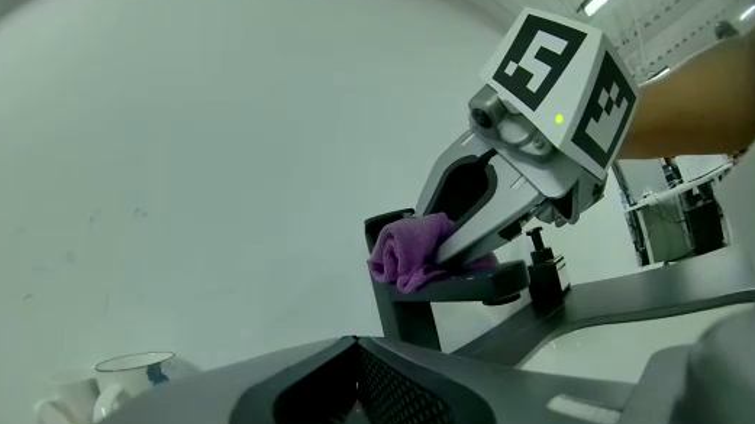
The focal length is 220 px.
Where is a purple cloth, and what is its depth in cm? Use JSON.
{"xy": [406, 245], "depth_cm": 15.8}
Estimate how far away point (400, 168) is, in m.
0.326
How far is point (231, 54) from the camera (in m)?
0.284
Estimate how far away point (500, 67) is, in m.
0.111
